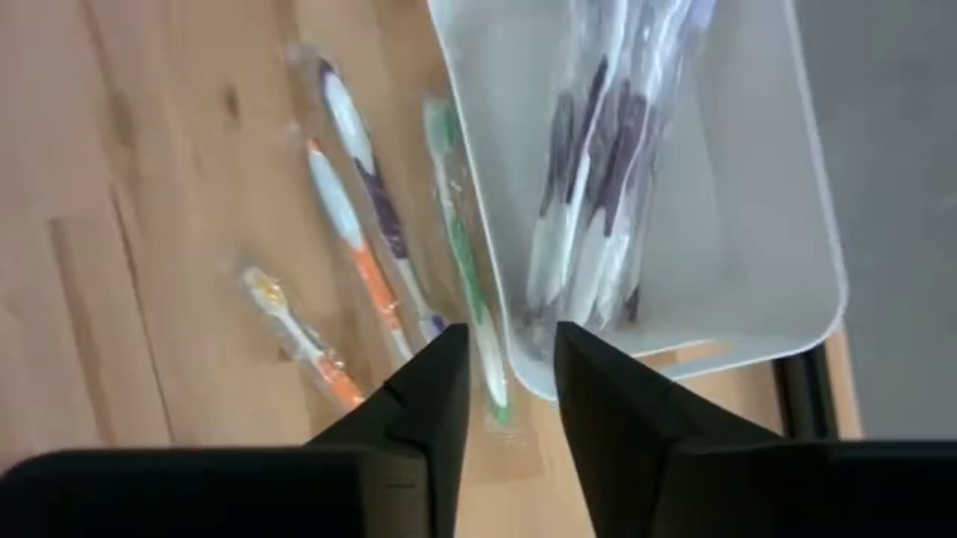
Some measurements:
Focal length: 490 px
what's the in-plane offset to the small white rectangular plastic bin at column 746, row 196 from the tool tip's line
right: 122 mm, up: 4 mm
How far does the loose toothbrushes at column 379, row 202 sit to either side of the jaws?
left: 65 mm
Question for the scene: gripper goes 300 mm ahead in its facing direction — is the small white rectangular plastic bin at column 746, row 196 still beyond it? True or false?
false
